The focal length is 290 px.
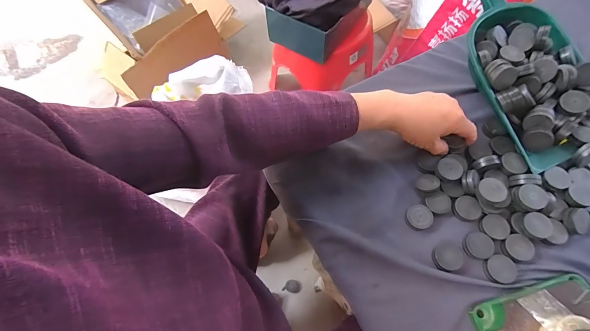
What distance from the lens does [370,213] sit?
388 millimetres

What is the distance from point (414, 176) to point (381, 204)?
64 millimetres

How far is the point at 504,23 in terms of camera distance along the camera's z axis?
1.472 ft

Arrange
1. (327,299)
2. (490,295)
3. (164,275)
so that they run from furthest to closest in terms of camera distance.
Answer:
(327,299) → (490,295) → (164,275)

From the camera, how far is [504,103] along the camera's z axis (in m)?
0.401

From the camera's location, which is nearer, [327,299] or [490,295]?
[490,295]

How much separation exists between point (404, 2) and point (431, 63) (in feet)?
2.457

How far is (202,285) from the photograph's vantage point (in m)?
0.252

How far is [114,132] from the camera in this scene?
0.244m

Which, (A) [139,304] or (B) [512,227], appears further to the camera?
(B) [512,227]

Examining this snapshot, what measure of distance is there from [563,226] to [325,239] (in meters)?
0.306

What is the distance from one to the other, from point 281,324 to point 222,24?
3.298 ft

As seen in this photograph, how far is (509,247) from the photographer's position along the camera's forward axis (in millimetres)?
357

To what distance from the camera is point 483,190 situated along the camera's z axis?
36.7cm

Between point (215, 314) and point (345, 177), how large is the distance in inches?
9.56

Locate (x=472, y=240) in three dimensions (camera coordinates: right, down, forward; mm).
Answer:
(229, 97, 372)

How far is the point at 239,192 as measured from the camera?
19.67 inches

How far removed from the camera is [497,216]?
376 mm

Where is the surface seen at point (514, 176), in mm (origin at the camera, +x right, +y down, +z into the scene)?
(292, 15, 385)

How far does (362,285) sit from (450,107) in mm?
242

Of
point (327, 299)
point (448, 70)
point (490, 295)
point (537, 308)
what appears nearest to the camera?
point (537, 308)

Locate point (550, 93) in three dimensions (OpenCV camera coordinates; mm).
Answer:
(356, -100, 403)
